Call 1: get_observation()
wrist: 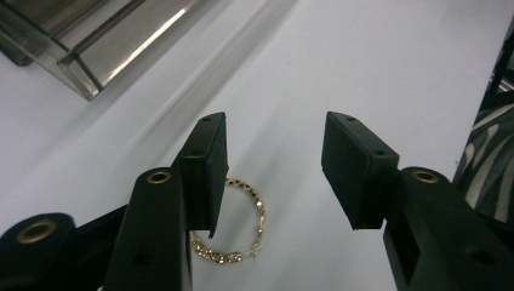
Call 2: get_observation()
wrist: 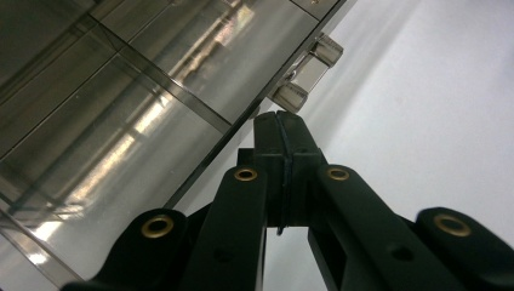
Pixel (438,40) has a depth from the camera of 17.5 centimeters.
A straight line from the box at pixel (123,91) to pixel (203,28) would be 6.2 centimeters long.
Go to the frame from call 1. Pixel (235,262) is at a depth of 13.7 centimeters.
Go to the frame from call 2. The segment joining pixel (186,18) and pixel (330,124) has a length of 10.9 centimeters.
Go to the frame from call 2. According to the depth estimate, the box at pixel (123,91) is 14.9 centimeters from the camera.
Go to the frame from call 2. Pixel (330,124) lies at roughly 15.5 centimeters from the camera.
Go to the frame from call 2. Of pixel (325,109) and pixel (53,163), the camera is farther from pixel (325,109).
